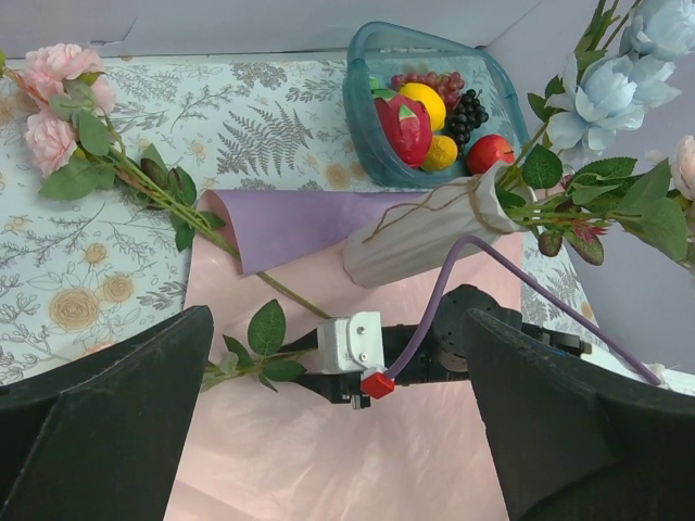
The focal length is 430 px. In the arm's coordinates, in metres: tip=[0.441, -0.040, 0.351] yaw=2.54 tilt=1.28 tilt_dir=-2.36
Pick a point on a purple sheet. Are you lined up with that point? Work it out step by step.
Purple sheet: at (280, 225)
Spot straight below the gripper: (154, 379)
Gap right in the image ~ 0.108 m
Gap up in the image ~ 0.178 m
Image right, in the arm's axes = (cos(yaw), sin(yaw)) = (cos(2.54), sin(2.54)) = (-0.824, 0.566)
Image up, in the arm's axes = (-sin(yaw), cos(yaw)) = (-0.566, -0.824)
Move = gap right * image right + gap up * image up = 0.108 * (-0.824, 0.566) + 0.178 * (-0.566, -0.824) = (-0.190, -0.086) m
Target = tip + move = (0.441, -0.040) + (-0.190, -0.086) = (0.251, -0.126) m
Distance to move = sqrt((-0.190)**2 + (-0.086)**2) = 0.209 m
Lined up (within 0.02 m)? 0.209 >= 0.02, so no
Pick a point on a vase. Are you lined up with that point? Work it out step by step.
Vase: at (408, 243)
Spot straight below the gripper: (154, 379)
Gap right in the image ~ 0.218 m
Gap up in the image ~ 0.147 m
Image right, in the arm's axes = (cos(yaw), sin(yaw)) = (cos(2.54), sin(2.54)) = (-0.824, 0.566)
Image up, in the arm's axes = (-sin(yaw), cos(yaw)) = (-0.566, -0.824)
Move = gap right * image right + gap up * image up = 0.218 * (-0.824, 0.566) + 0.147 * (-0.566, -0.824) = (-0.263, 0.002) m
Target = tip + move = (0.441, -0.040) + (-0.263, 0.002) = (0.178, -0.038) m
Distance to move = sqrt((-0.263)**2 + 0.002**2) = 0.263 m
Lined up (within 0.02 m)? 0.263 >= 0.02, so no
